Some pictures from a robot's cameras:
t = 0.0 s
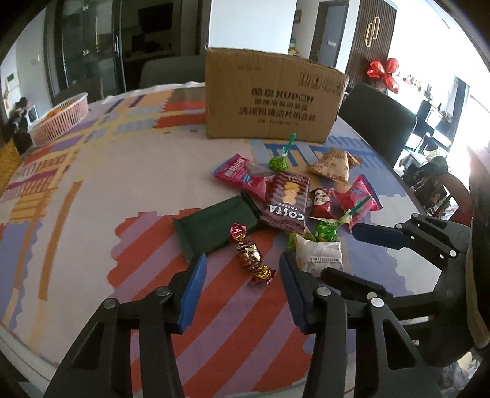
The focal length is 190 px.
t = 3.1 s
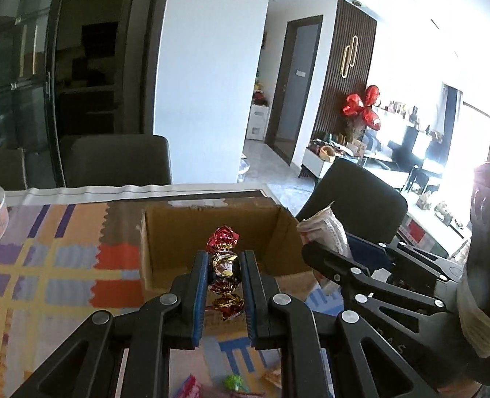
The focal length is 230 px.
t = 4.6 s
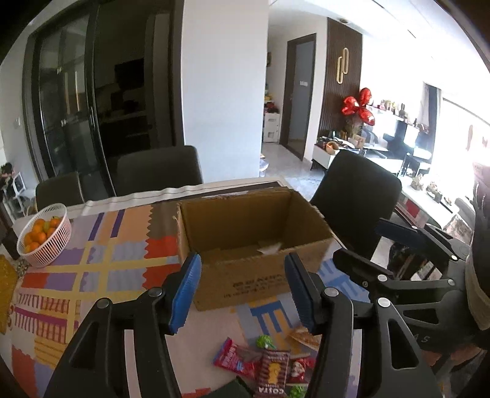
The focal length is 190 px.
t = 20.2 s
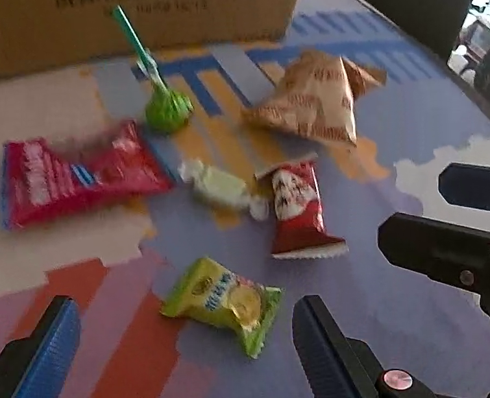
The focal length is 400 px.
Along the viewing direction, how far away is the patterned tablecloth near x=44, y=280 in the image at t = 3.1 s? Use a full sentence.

The depth at the patterned tablecloth near x=44, y=280 in the image at t = 3.1 s is 27.7 centimeters.

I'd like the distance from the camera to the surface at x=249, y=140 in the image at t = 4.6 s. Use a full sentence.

The range from the camera to the surface at x=249, y=140 in the image at t = 4.6 s is 140.6 centimeters.

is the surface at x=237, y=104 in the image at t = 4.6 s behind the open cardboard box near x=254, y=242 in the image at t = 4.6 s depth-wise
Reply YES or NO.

YES

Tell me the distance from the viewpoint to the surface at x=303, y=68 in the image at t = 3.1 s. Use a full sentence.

The surface at x=303, y=68 in the image at t = 3.1 s lies at roughly 291.0 centimeters from the camera.

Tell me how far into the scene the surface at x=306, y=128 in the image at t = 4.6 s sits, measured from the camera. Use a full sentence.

The surface at x=306, y=128 in the image at t = 4.6 s has a depth from the camera of 252.5 centimeters.

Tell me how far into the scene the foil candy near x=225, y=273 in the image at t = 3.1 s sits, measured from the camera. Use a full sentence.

By my estimate, the foil candy near x=225, y=273 in the image at t = 3.1 s is 11.0 centimeters from the camera.

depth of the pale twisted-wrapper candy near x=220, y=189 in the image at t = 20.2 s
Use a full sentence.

The distance between the lens and the pale twisted-wrapper candy near x=220, y=189 in the image at t = 20.2 s is 18.9 centimeters.

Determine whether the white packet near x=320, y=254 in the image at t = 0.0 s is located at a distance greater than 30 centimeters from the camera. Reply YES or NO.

NO

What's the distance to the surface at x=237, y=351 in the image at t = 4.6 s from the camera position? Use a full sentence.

Measured from the camera, the surface at x=237, y=351 in the image at t = 4.6 s is 23.7 centimeters away.

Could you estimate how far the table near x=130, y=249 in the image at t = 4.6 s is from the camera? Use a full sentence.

Relative to the camera, the table near x=130, y=249 in the image at t = 4.6 s sits at a depth of 41.1 centimeters.

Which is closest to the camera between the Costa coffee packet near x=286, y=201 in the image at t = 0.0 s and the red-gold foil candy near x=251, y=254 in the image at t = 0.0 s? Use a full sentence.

Comparing the Costa coffee packet near x=286, y=201 in the image at t = 0.0 s with the red-gold foil candy near x=251, y=254 in the image at t = 0.0 s, the nearer to the camera is the red-gold foil candy.

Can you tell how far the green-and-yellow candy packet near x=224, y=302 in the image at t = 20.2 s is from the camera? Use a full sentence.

Looking through the camera, the green-and-yellow candy packet near x=224, y=302 in the image at t = 20.2 s is about 14.9 centimeters away.

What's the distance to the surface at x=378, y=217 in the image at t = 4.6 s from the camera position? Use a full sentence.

By my estimate, the surface at x=378, y=217 in the image at t = 4.6 s is 60.7 centimeters from the camera.

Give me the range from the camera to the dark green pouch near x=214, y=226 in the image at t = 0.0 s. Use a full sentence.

The depth at the dark green pouch near x=214, y=226 in the image at t = 0.0 s is 18.4 centimeters.

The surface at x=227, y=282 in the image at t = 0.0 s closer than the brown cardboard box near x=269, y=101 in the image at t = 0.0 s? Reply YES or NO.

YES

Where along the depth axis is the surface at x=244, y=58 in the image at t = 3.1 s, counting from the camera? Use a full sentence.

The distance between the camera and the surface at x=244, y=58 in the image at t = 3.1 s comes out to 116.6 centimeters.

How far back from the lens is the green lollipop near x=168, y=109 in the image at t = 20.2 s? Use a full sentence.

In camera coordinates, the green lollipop near x=168, y=109 in the image at t = 20.2 s has a depth of 20.3 centimeters.

